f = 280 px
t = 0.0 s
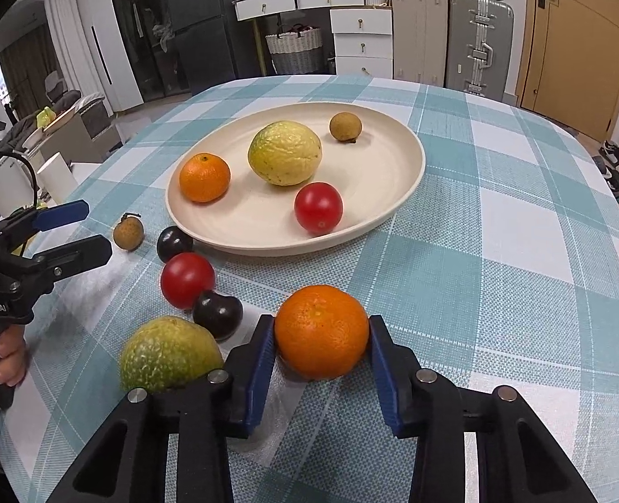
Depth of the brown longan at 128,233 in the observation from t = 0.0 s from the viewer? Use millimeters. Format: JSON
{"estimate_mm": 200}
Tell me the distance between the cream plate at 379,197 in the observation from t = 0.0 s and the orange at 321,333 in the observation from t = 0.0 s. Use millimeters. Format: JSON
{"estimate_mm": 135}
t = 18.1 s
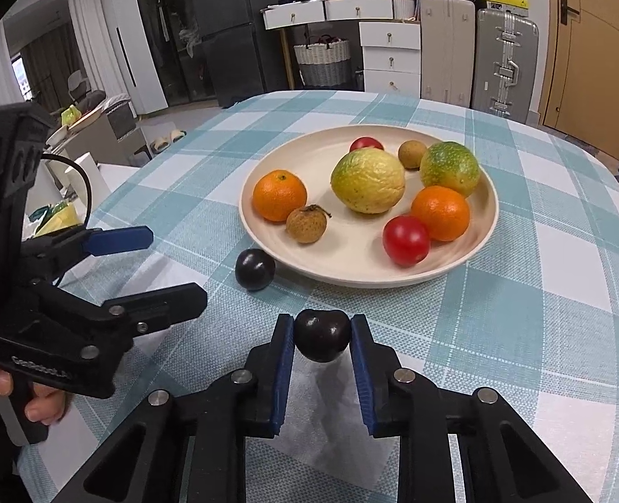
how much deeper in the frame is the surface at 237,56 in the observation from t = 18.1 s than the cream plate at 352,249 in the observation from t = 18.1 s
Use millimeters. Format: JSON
{"estimate_mm": 1530}
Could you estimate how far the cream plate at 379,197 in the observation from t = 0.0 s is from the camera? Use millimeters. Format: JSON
{"estimate_mm": 207}
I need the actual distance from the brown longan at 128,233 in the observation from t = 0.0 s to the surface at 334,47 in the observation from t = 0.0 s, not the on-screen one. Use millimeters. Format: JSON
{"estimate_mm": 1839}
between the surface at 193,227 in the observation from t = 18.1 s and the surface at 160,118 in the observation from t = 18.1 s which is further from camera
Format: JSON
{"estimate": "surface at 160,118 in the observation from t = 18.1 s"}
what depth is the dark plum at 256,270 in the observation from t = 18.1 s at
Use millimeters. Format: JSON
{"estimate_mm": 181}
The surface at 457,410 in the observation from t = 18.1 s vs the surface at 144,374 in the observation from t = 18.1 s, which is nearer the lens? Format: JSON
{"estimate": "surface at 457,410 in the observation from t = 18.1 s"}
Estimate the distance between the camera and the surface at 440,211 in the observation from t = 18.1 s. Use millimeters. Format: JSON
{"estimate_mm": 175}
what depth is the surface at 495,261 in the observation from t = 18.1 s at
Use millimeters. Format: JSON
{"estimate_mm": 182}
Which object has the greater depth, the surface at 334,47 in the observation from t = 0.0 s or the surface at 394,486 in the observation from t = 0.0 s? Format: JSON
{"estimate": "surface at 334,47 in the observation from t = 0.0 s"}
